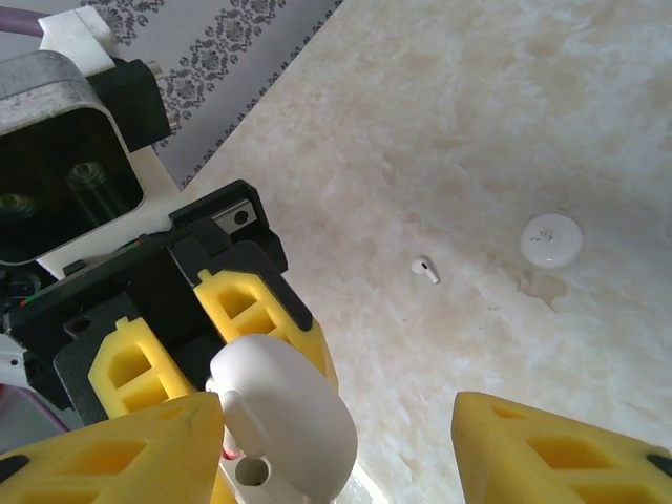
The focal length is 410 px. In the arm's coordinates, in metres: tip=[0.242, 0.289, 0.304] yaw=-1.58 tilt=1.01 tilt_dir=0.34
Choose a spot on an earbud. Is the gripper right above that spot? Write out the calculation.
Earbud: pixel (425, 270)
Spot straight below the gripper: (339, 412)
Error right in the image ≈ -0.051 m (measured in the arm's xy plane; from this camera angle, the point appears right of the landing spot)
Error up in the image ≈ 0.162 m
Image right, in the arm's axes = (cos(yaw), sin(yaw)) = (cos(-1.58), sin(-1.58)) = (-0.009, -1.000)
Image up, in the arm's axes = (-sin(yaw), cos(yaw)) = (1.000, -0.009)
Move = error right · image right + error up · image up = -0.051 · (-0.009, -1.000) + 0.162 · (1.000, -0.009) = (0.162, 0.050) m
Goal = tip + move = (0.242, 0.289) + (0.162, 0.050) = (0.404, 0.339) m
Length of the move = √(0.162² + 0.050²) = 0.170 m
Lined up (within 0.02 m)? 0.170 ≥ 0.02, so no
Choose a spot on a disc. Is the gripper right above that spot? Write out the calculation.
Disc: pixel (551, 240)
Spot straight below the gripper: (339, 412)
Error right in the image ≈ 0.063 m
Error up in the image ≈ 0.159 m
Image right, in the arm's axes = (cos(yaw), sin(yaw)) = (cos(-1.58), sin(-1.58)) = (-0.009, -1.000)
Image up, in the arm's axes = (-sin(yaw), cos(yaw)) = (1.000, -0.009)
Move = error right · image right + error up · image up = 0.063 · (-0.009, -1.000) + 0.159 · (1.000, -0.009) = (0.158, -0.064) m
Goal = tip + move = (0.242, 0.289) + (0.158, -0.064) = (0.400, 0.225) m
Length of the move = √(0.158² + (-0.064)²) = 0.170 m
Lined up (within 0.02 m)? 0.170 ≥ 0.02, so no
